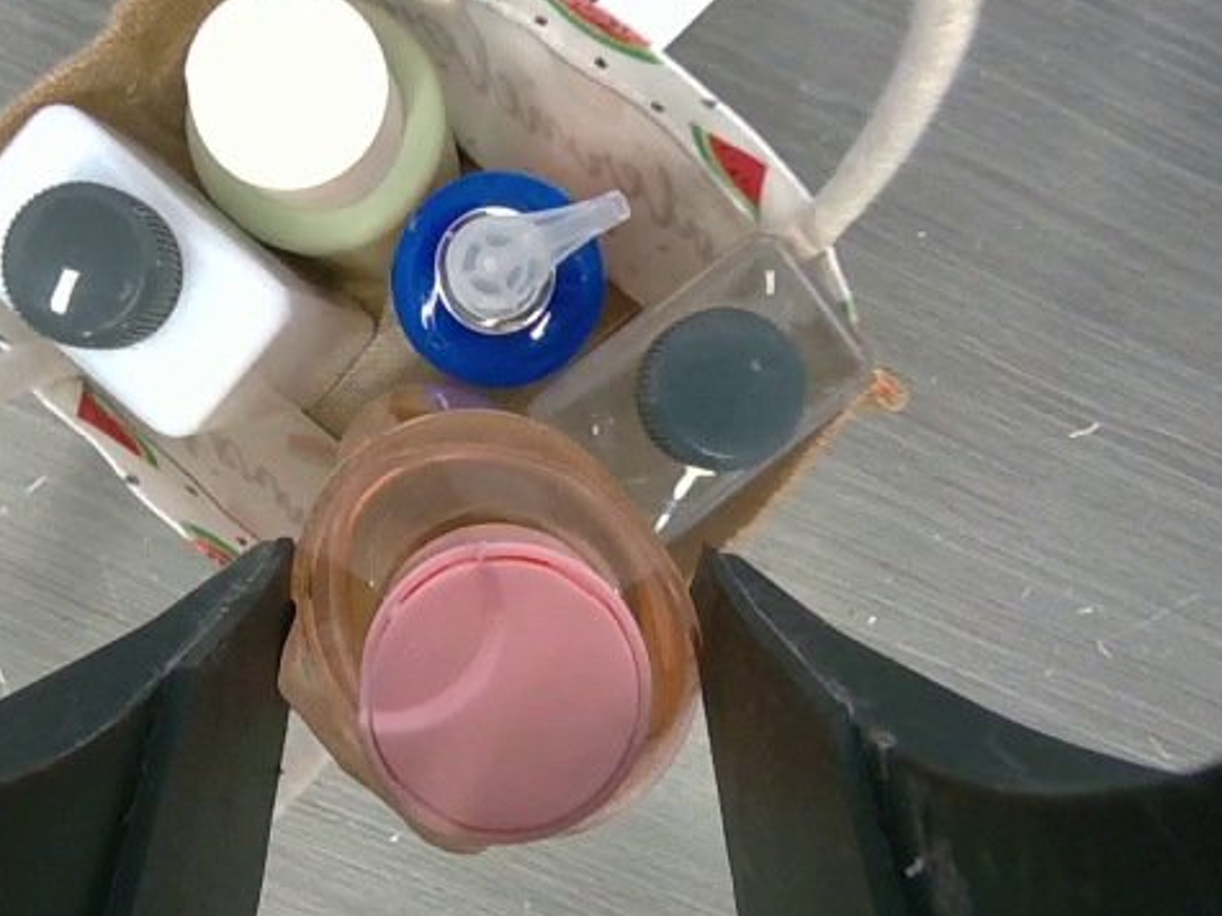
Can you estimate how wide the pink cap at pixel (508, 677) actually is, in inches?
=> 1.3 in, roughly.
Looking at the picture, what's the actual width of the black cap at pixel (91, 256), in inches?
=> About 1.4 in across.
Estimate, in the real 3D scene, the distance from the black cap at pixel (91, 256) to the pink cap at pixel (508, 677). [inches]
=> Roughly 5.8 in in a straight line.
